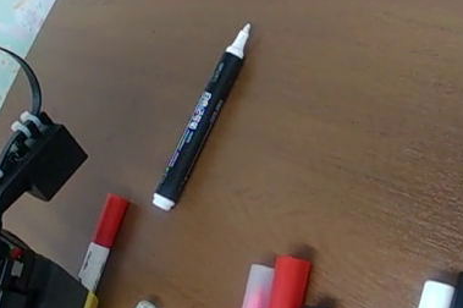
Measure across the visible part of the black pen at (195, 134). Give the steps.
Physical size ≈ 14.0 cm
Edges: (160, 208), (249, 23)
Size in pixels = √((249 − 160)² + (208 − 23)²) = 205 px
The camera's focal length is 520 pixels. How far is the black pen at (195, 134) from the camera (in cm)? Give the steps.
Distance = focal length × physical size ÷ size in pixels = 520 × 14.0 ÷ 205 = 35.5 cm
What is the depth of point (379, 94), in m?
0.28
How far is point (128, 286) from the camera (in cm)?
34.7
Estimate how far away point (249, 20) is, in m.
0.36
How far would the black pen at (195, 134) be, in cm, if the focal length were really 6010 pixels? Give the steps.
Distance = focal length × physical size ÷ size in pixels = 6010 × 14.0 ÷ 205 = 410.4 cm
